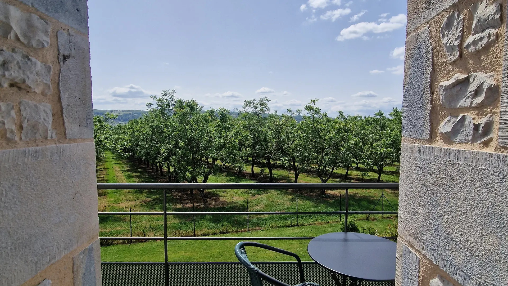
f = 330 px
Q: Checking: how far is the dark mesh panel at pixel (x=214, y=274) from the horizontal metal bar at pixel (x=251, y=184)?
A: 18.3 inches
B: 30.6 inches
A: B
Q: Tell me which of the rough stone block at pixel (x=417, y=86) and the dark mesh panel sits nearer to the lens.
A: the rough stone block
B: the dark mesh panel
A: A
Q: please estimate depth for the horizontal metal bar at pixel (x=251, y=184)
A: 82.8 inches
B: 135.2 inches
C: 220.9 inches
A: A
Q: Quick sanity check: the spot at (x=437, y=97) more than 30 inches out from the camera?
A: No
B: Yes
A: B
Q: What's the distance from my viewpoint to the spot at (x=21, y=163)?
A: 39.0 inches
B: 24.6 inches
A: A
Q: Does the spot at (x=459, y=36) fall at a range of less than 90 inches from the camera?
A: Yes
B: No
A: A
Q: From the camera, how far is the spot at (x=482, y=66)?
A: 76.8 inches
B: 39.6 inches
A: B
